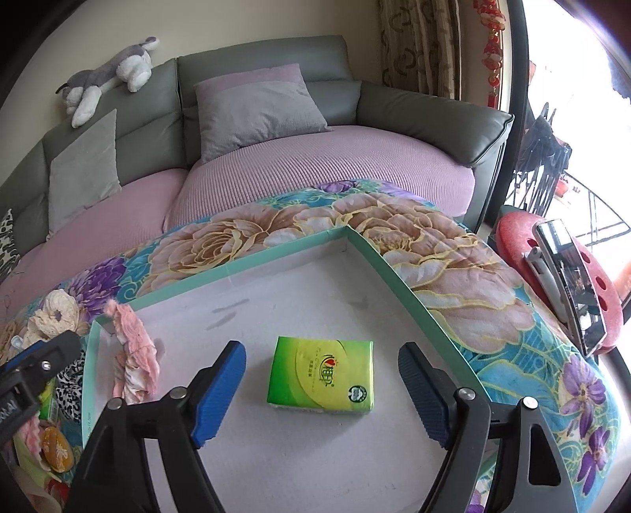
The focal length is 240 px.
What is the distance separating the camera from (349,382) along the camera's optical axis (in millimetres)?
134

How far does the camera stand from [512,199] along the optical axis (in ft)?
3.616

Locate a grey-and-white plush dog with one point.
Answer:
(107, 77)

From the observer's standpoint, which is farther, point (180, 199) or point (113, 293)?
point (180, 199)

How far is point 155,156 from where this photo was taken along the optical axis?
66.4 centimetres

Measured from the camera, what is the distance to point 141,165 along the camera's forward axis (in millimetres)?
647

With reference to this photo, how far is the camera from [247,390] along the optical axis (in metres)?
0.156

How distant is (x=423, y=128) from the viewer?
0.628m

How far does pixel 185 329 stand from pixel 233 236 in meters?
0.145

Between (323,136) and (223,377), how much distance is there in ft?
2.267

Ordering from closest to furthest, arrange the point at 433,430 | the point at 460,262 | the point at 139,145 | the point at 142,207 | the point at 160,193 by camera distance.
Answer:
the point at 433,430, the point at 460,262, the point at 142,207, the point at 160,193, the point at 139,145

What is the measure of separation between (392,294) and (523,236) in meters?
0.284

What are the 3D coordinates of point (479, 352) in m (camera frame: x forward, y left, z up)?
(0.148, -0.120, -0.056)

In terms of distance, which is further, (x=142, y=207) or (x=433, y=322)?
(x=142, y=207)

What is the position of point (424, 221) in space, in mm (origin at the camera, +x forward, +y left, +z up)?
(276, -131, 70)

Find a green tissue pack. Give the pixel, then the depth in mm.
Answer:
[320, 374], 139 mm

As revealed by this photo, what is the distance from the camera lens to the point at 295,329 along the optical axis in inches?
7.49

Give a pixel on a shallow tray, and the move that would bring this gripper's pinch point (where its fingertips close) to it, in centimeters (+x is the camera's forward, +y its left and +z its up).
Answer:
(379, 263), offset (7.4, -5.0, 5.0)

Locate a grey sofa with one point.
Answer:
(414,115)

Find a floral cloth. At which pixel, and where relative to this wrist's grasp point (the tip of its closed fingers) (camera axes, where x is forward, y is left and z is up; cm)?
[465, 284], offset (6.2, -13.1, 3.1)

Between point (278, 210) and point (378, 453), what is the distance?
310 millimetres

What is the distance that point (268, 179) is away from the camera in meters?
0.433
